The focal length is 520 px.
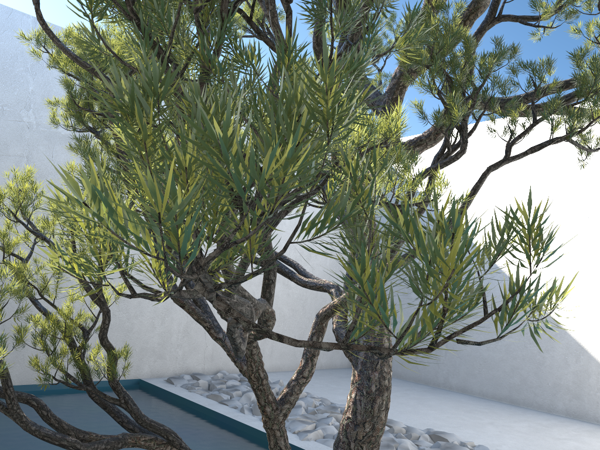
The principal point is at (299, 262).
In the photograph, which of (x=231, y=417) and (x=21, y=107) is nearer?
(x=231, y=417)

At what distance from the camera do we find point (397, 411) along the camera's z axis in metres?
4.07

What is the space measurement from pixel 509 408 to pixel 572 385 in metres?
0.56

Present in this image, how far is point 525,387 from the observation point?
15.4ft

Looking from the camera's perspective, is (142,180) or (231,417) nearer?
(142,180)

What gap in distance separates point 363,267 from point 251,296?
0.81 meters

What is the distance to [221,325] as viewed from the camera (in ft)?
16.5

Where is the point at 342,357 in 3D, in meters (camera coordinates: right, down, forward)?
(0.51, 1.13, 6.18)

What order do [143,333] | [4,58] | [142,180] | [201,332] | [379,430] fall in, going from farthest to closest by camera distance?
[201,332] > [143,333] > [4,58] > [379,430] > [142,180]

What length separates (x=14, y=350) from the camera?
384 centimetres

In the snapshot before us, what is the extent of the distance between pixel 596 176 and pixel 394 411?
104 inches

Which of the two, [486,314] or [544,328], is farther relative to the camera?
[544,328]

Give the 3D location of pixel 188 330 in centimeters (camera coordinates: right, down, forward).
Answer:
(-103, 63, 480)

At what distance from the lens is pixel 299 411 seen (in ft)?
12.1

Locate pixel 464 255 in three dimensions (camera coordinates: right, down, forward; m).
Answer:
(0.10, 0.00, 0.31)

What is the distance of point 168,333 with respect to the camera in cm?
466

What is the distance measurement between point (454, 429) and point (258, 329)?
3655 mm

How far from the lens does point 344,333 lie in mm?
2029

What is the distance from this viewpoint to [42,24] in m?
1.27

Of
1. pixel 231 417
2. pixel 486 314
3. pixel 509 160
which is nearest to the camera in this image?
pixel 486 314

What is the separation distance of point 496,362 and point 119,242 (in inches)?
205

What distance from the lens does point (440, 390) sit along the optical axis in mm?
5214

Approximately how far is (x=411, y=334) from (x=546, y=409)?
193 inches
